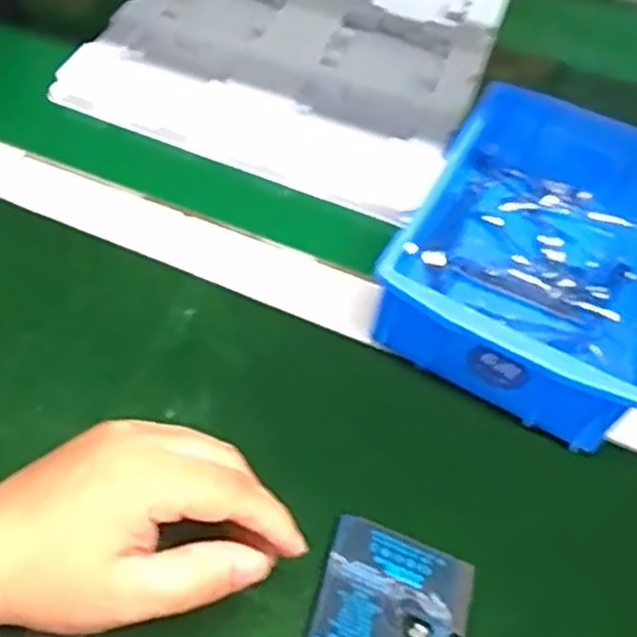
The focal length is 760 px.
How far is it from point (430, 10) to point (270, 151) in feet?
0.77

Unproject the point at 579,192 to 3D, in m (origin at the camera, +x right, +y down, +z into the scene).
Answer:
(0.166, -0.086, 0.524)

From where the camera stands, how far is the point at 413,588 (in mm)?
367

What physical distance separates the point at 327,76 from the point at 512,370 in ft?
0.90

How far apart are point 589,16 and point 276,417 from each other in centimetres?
49.8

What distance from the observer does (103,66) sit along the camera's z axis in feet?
1.75

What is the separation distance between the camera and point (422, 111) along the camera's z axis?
0.56 meters

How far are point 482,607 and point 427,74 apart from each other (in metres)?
0.37

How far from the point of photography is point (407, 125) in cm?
54.5

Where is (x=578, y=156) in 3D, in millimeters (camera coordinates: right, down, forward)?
(165, -109, 517)

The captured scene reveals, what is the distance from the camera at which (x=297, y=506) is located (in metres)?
0.38

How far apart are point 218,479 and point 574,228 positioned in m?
0.32

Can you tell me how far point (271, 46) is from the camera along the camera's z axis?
22.90 inches

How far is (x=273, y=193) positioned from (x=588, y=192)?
20.7cm

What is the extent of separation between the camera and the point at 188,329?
1.399 ft

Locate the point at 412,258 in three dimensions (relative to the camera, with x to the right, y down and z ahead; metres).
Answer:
(0.054, -0.039, 0.473)

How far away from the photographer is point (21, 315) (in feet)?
1.36

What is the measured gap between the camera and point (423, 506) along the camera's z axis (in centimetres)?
40.0
